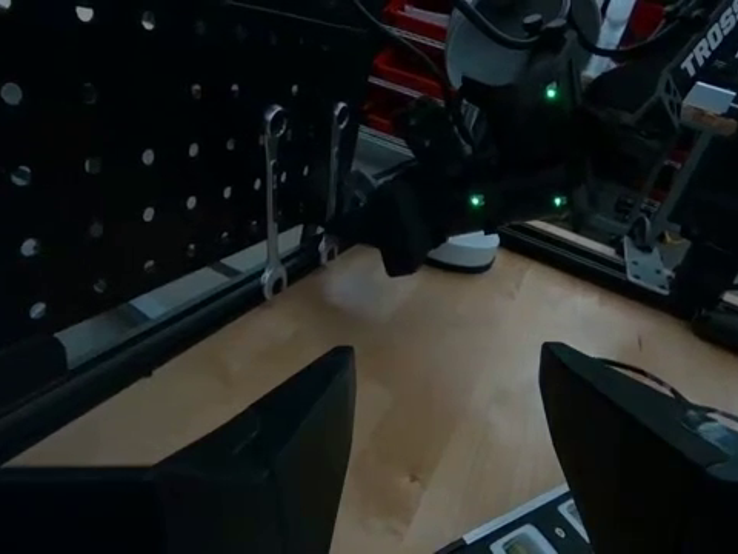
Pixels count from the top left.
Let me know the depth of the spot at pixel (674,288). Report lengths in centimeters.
56.1 centimeters

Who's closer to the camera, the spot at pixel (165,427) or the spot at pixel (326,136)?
the spot at pixel (165,427)

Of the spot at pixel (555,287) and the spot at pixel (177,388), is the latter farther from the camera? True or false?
false

